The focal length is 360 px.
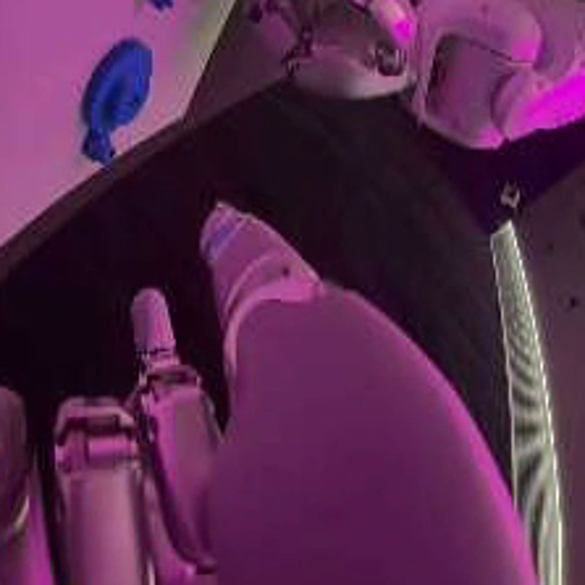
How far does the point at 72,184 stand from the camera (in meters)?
0.251

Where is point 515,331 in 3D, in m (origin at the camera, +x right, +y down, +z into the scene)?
(1.306, 0.139, 1.849)

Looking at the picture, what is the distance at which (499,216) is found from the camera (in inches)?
100.60

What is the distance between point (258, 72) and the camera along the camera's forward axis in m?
0.548

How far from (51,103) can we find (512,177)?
2.989 meters

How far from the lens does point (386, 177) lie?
179.7 centimetres

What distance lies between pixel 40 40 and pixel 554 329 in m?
2.196

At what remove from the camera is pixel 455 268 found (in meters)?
1.873

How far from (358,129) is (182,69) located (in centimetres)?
167.0

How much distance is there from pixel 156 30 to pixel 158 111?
10.1 centimetres

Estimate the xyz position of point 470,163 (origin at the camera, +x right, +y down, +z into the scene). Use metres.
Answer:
(1.334, -0.798, 2.457)

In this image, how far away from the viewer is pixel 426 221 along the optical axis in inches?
73.99

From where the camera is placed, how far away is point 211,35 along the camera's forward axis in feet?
1.021

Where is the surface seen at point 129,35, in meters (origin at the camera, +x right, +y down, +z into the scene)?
(-0.104, -0.144, 0.203)

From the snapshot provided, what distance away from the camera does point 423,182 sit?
209.1cm

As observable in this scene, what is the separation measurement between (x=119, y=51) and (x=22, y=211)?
0.111 metres

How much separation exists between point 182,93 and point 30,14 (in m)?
0.237

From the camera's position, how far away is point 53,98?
17.1 cm
